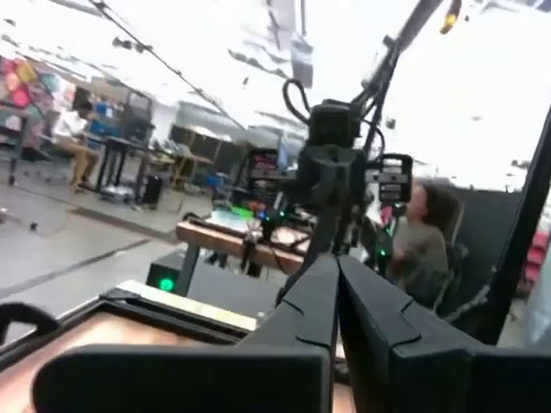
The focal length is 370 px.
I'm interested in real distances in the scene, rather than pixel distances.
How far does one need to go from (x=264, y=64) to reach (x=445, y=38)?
249.8cm

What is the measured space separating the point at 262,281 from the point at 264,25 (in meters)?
3.951

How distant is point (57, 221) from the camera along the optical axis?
430.0 centimetres

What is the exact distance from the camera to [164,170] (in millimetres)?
5933

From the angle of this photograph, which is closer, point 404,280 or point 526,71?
point 404,280

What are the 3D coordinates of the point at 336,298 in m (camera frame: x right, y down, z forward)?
(0.013, 0.020, 0.079)

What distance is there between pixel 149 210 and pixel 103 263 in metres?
2.515

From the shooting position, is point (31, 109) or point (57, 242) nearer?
point (57, 242)

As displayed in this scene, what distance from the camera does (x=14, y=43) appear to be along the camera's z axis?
5198 mm

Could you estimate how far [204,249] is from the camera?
1.827m

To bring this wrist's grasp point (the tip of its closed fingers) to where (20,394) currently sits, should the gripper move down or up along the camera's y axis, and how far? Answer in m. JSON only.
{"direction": "down", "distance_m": 0.210}

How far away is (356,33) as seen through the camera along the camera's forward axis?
3.816m

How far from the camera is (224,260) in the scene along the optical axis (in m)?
1.815

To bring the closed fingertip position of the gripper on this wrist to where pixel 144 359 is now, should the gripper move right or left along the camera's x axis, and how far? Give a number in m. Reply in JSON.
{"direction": "left", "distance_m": 0.031}

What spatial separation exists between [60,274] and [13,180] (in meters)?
3.240

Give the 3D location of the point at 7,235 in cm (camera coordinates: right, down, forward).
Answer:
(-239.5, 26.3, 351.1)

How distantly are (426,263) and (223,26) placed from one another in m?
4.211

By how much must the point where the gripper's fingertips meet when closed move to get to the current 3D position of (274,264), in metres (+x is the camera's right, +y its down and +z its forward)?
(-0.019, 0.255, 1.663)

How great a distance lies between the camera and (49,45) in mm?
5295

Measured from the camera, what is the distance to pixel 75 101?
5.662 m

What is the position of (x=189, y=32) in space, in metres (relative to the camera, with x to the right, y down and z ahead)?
(-1.140, -2.337, 5.097)

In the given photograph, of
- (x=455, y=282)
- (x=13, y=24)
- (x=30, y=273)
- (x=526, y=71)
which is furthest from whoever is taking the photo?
(x=13, y=24)

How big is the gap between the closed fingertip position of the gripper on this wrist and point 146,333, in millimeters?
683

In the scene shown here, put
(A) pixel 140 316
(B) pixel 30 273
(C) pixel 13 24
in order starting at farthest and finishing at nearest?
(C) pixel 13 24
(B) pixel 30 273
(A) pixel 140 316

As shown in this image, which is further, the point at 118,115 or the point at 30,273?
the point at 118,115

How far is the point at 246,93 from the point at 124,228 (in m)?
2.489

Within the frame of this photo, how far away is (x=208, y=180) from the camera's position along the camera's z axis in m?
5.836
